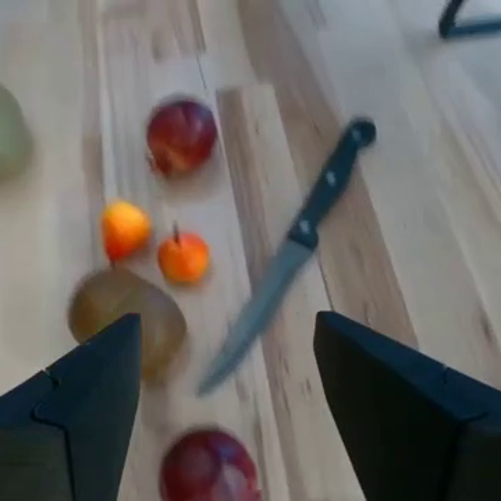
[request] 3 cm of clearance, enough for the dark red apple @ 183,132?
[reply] no
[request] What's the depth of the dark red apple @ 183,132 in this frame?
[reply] 28.7 cm
